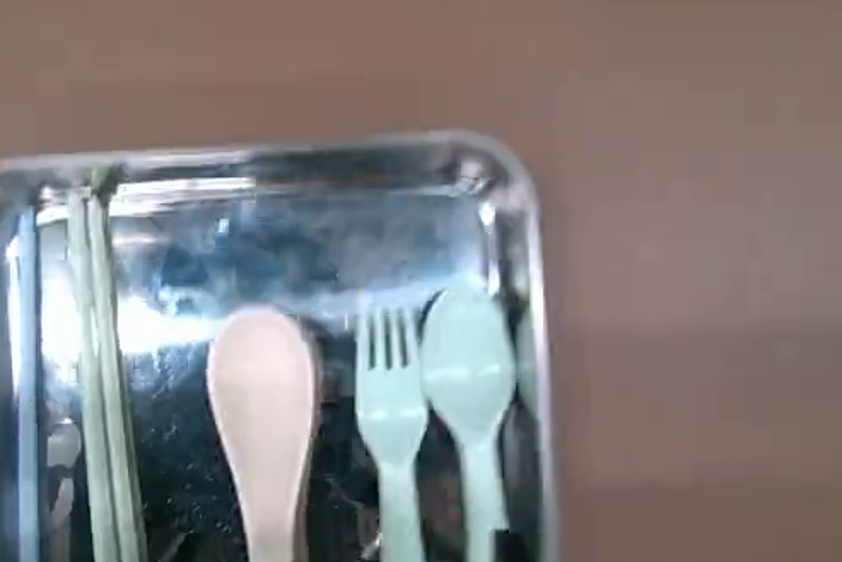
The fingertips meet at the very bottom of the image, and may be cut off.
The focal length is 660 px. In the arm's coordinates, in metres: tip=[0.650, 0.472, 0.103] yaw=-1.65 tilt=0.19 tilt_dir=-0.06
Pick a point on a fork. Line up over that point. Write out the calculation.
Fork: at (390, 403)
Going straight down, the gripper lands at: (373, 485)
Gap right in the picture ≈ 0.007 m
Gap up in the picture ≈ 0.030 m
Picture right, in the arm's axes = (cos(yaw), sin(yaw)) = (cos(-1.65), sin(-1.65)) = (-0.079, -0.997)
Picture up, in the arm's axes = (-sin(yaw), cos(yaw)) = (0.997, -0.079)
Move = gap right · picture right + gap up · picture up = 0.007 · (-0.079, -0.997) + 0.030 · (0.997, -0.079) = (0.029, -0.009) m
Goal = tip + move = (0.650, 0.472) + (0.029, -0.009) = (0.679, 0.463) m
Distance to move = √(0.029² + (-0.009)²) = 0.030 m
Lined up before moving (within 0.02 m)? 0.030 ≥ 0.02, so no
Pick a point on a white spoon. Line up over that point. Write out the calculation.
White spoon: at (262, 364)
Going straight down, the gripper lands at: (373, 485)
Gap right in the picture ≈ -0.039 m
Gap up in the picture ≈ 0.044 m
Picture right, in the arm's axes = (cos(yaw), sin(yaw)) = (cos(-1.65), sin(-1.65)) = (-0.079, -0.997)
Picture up, in the arm's axes = (-sin(yaw), cos(yaw)) = (0.997, -0.079)
Move = gap right · picture right + gap up · picture up = -0.039 · (-0.079, -0.997) + 0.044 · (0.997, -0.079) = (0.047, 0.035) m
Goal = tip + move = (0.650, 0.472) + (0.047, 0.035) = (0.697, 0.507) m
Distance to move = √(0.047² + 0.035²) = 0.059 m
Lined up before moving (within 0.02 m)? 0.059 ≥ 0.02, so no
